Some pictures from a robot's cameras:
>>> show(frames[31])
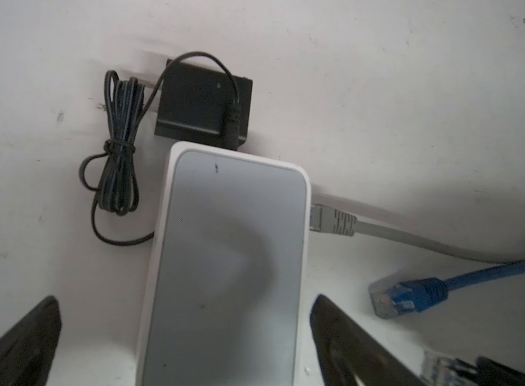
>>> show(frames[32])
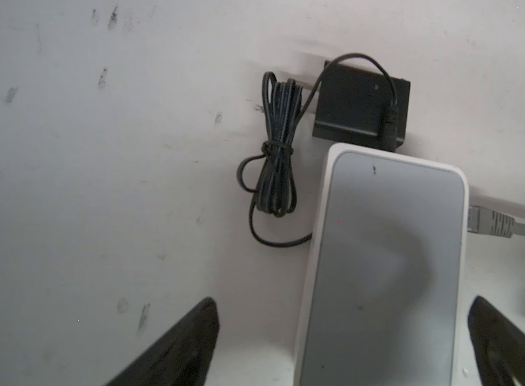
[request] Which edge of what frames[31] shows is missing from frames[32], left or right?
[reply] Right
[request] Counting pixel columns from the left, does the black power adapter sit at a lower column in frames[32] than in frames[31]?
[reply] No
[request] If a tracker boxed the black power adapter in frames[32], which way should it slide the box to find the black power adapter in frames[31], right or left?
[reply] Left
